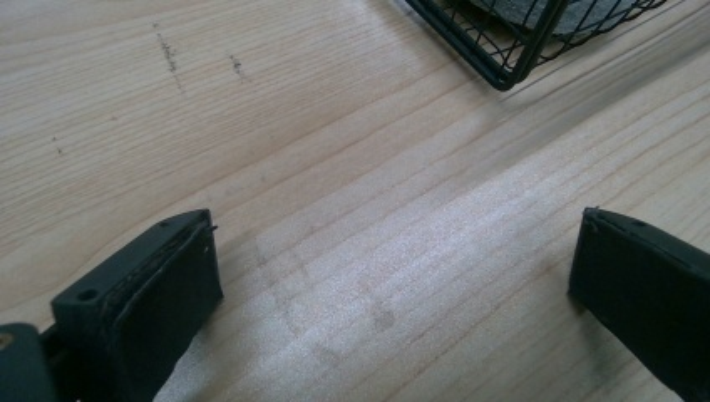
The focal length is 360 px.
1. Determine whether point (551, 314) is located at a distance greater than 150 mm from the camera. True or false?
false
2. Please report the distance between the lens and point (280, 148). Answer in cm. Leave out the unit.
11.6
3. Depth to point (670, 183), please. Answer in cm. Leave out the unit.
10.9
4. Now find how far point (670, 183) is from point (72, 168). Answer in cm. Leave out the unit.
18.4
